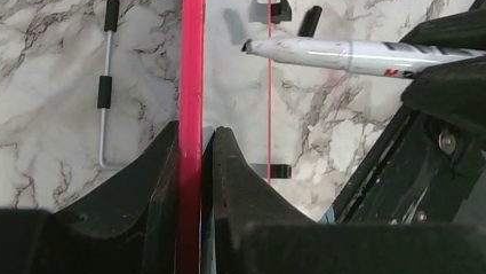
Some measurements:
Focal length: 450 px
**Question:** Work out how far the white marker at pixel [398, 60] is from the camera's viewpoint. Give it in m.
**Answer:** 0.122 m

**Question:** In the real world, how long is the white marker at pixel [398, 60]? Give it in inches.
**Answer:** 2.2 in

